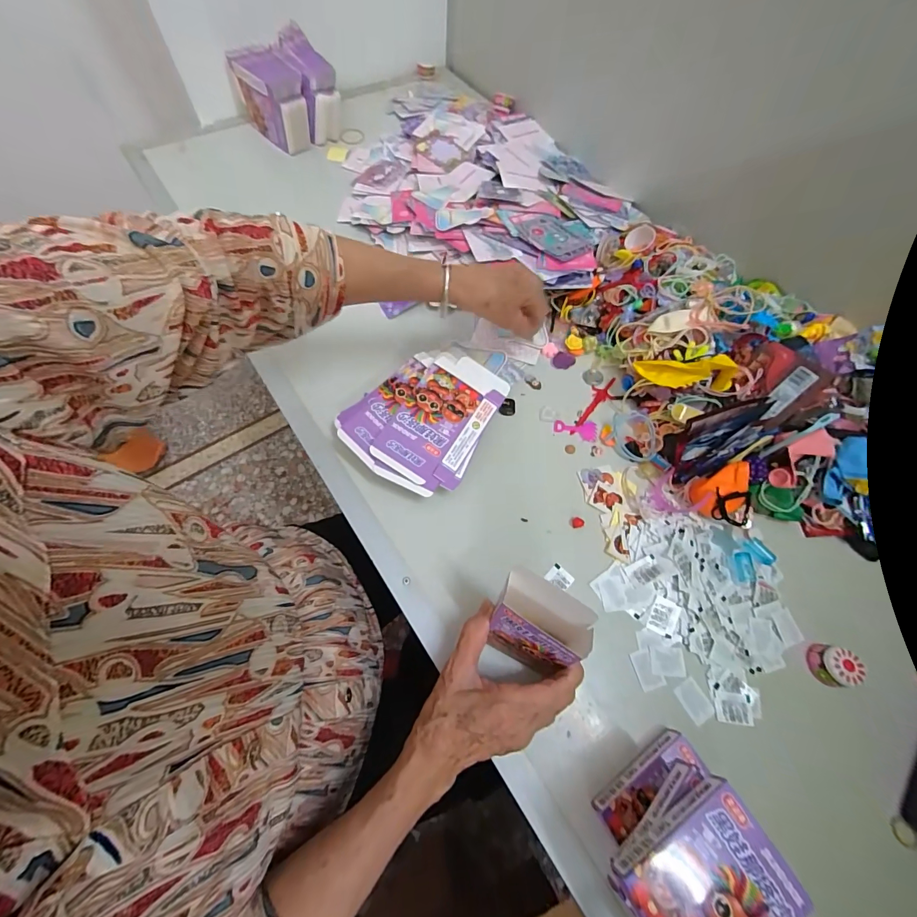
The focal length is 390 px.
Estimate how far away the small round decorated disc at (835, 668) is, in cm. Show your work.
Endpoints: (805, 661), (866, 672)
True size: about 5.6 cm
Size in pixels = sqrt((866 - 805)^2 + (672 - 661)^2) = 62 px
Depth = focal length * true size / size in pixels = 390 * 5.6 / 62 = 35.2 cm
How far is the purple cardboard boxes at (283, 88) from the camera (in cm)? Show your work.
Endpoints: (281, 29), (334, 141)
True size: about 20.3 cm
Size in pixels = sqrt((334 - 281)^2 + (141 - 29)^2) = 124 px
Depth = focal length * true size / size in pixels = 390 * 20.3 / 124 = 63.8 cm
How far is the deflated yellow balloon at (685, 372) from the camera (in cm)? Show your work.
Endpoints: (636, 374), (738, 366)
True size: about 11.1 cm
Size in pixels = sqrt((738 - 636)^2 + (374 - 366)^2) = 102 px
Depth = focal length * true size / size in pixels = 390 * 11.1 / 102 = 42.4 cm
